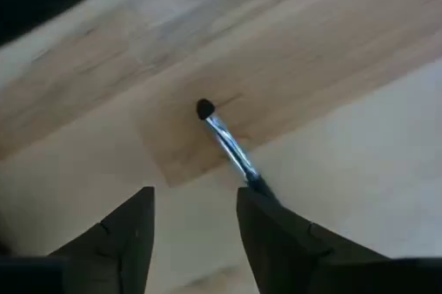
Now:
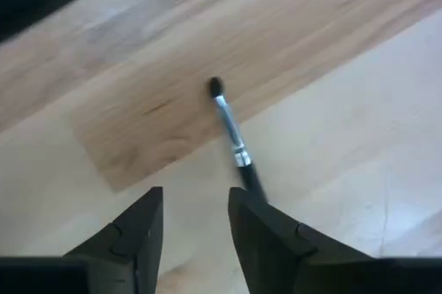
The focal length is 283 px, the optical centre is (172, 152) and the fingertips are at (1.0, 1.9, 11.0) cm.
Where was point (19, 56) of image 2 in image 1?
[91, 52]
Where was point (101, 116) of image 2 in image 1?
[165, 110]
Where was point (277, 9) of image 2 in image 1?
[344, 10]
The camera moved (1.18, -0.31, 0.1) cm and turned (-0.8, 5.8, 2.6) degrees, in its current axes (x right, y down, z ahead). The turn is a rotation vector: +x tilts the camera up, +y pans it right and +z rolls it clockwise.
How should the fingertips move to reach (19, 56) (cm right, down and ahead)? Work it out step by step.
Same point in image 1: (91, 52)
Lens distortion: small
Corrected for the turn = (91, 52) rotated by (0.8, -5.8, -2.6) degrees = (54, 48)
Parallax in x = 54 - 19 = 35 px
Pixels from centre = 54 - 172 = -118 px
Depth = (focal length * move right - pixels from centre * move ahead) / parallax = (283 * 1.18 - (-118) * 0.1) / 35 = (333.94 - (-11.8)) / 35 = 345.74 / 35 = 9.9 cm
Right of the camera = (x - centre x) * depth / focal length = (19 - 172) * 9.9 / 283 = -5.4 cm
Down from the camera = (y - centre y) * depth / focal length = (56 - 152) * 9.9 / 283 = -3.4 cm
From the fingertips = (right, down, depth) - fingertips = (-5.4, -3.4, 9.9) - (1.0, 1.9, 11.0) = (-6.4, -5.3, -1.1) cm
Between the fingers? no
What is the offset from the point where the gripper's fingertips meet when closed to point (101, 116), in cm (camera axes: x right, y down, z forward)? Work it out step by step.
Same point in image 1: (165, 110)
Lens distortion: small
Corrected for the turn = (165, 110) rotated by (0.8, -5.8, -2.6) degrees = (134, 107)
Parallax in x = 134 - 101 = 33 px
Pixels from centre = 134 - 172 = -38 px
Depth = (focal length * move right - pixels from centre * move ahead) / parallax = (283 * 1.18 - (-38) * 0.1) / 33 = (333.94 - (-3.8)) / 33 = 337.74 / 33 = 10.2 cm
Right of the camera = (x - centre x) * depth / focal length = (101 - 172) * 10.2 / 283 = -2.6 cm
Down from the camera = (y - centre y) * depth / focal length = (116 - 152) * 10.2 / 283 = -1.3 cm
From the fingertips = (right, down, depth) - fingertips = (-2.6, -1.3, 10.2) - (1.0, 1.9, 11.0) = (-3.6, -3.2, -0.8) cm
Between the fingers? no
